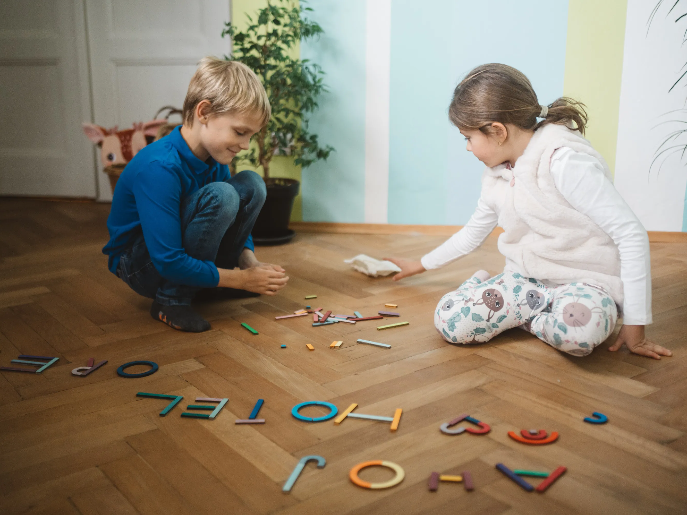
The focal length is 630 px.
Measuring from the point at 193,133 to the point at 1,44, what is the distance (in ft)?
7.54

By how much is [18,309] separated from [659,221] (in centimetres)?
239

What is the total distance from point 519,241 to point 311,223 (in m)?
1.37

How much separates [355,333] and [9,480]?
877 millimetres

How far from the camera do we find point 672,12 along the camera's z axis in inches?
94.6

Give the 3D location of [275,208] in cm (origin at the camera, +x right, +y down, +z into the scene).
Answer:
(-28, -20, 258)

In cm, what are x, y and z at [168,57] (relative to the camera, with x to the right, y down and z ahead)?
(-87, -99, 311)

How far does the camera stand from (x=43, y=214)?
10.2 feet

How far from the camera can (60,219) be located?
3.02 metres

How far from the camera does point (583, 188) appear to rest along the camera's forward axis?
144 centimetres

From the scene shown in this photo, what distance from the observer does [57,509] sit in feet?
3.14

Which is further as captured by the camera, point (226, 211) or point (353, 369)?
point (226, 211)

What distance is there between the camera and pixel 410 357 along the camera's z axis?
151 cm

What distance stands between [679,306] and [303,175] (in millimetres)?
1601

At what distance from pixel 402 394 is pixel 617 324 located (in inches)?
29.4

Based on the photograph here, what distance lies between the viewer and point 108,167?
297 centimetres

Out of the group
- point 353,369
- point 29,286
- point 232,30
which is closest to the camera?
point 353,369

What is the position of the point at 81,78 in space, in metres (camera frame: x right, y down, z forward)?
(-1.37, -0.94, 3.28)

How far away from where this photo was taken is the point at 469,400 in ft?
4.23

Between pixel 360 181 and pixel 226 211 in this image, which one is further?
pixel 360 181

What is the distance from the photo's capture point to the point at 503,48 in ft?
8.35

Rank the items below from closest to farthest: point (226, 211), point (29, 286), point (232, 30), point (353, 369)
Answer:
point (353, 369) < point (226, 211) < point (29, 286) < point (232, 30)
